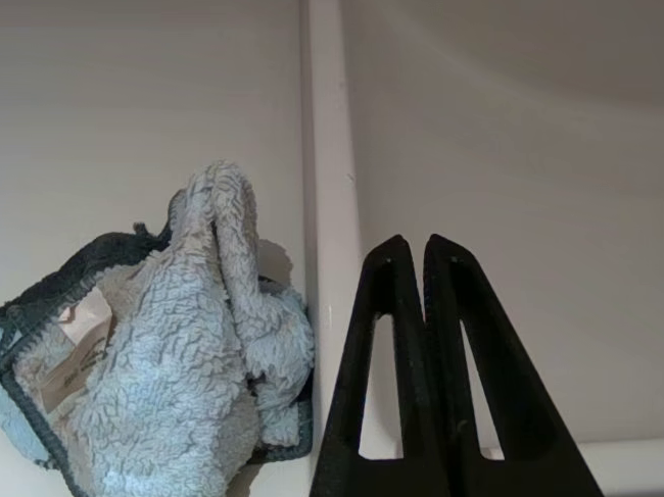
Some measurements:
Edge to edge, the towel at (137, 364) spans 0.116 m.
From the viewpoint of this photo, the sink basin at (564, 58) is 0.442 m away.
